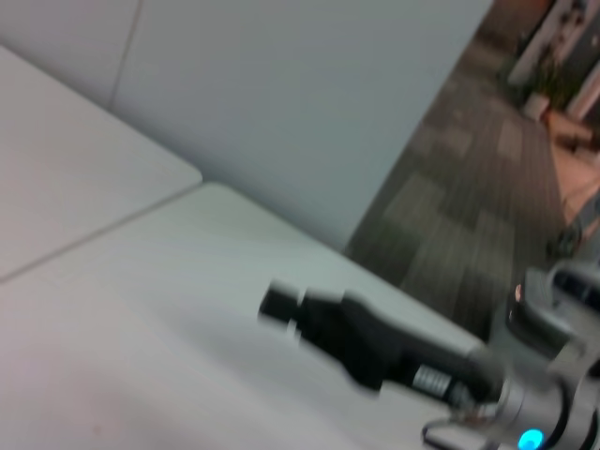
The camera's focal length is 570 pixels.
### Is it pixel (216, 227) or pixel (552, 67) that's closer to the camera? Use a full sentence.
Between pixel (216, 227) and pixel (552, 67), the one closer to the camera is pixel (216, 227).

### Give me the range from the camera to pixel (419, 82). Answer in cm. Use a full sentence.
The distance from the camera to pixel (419, 82) is 63.5 cm.

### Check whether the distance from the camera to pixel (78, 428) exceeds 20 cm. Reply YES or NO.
YES.

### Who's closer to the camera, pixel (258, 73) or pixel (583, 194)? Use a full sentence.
Depth-wise, of pixel (258, 73) and pixel (583, 194), the nearer is pixel (258, 73).

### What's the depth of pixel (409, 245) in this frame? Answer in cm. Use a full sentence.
From where the picture was taken, pixel (409, 245) is about 238.5 cm away.

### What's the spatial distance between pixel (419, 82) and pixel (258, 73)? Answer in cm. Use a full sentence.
A string stretched from pixel (419, 82) to pixel (258, 73) would measure 19.5 cm.

